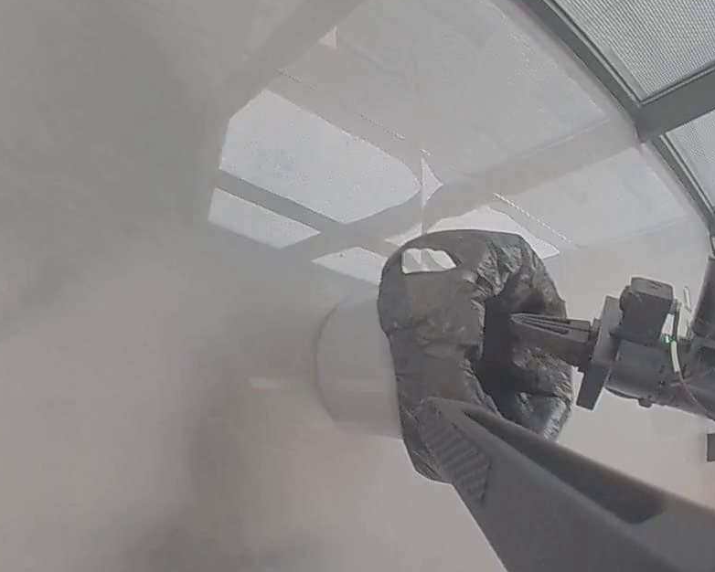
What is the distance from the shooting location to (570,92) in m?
1.531

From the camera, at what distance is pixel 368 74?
80.8 cm

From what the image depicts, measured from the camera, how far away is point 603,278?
4.460 ft

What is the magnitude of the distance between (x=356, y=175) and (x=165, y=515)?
0.533m

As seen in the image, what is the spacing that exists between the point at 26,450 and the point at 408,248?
1.417ft

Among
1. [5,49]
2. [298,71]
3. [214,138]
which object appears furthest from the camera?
[298,71]

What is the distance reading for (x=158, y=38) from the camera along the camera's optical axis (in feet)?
1.728

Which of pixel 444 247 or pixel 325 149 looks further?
pixel 325 149

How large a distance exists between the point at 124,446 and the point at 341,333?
0.282m

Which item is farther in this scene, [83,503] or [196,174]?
[196,174]

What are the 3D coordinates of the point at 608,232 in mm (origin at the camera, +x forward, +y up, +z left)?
(1458, 133, -779)

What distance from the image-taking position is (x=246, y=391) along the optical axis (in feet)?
1.800

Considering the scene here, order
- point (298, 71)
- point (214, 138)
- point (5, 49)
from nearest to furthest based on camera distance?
1. point (5, 49)
2. point (214, 138)
3. point (298, 71)

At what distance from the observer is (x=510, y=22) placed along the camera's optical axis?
134.4 centimetres

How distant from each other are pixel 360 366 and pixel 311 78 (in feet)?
1.471

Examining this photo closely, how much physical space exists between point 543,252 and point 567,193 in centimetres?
28.2

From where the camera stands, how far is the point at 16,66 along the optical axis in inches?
15.44

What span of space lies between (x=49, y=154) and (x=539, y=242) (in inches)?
40.34

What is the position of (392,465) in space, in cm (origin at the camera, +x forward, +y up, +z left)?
(69.5, -25.6, -5.8)

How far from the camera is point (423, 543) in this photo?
72.2cm

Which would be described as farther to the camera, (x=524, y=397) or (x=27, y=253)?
(x=524, y=397)

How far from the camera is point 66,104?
0.433 m

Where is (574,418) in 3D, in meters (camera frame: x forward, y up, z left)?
(1.110, -0.308, -0.505)
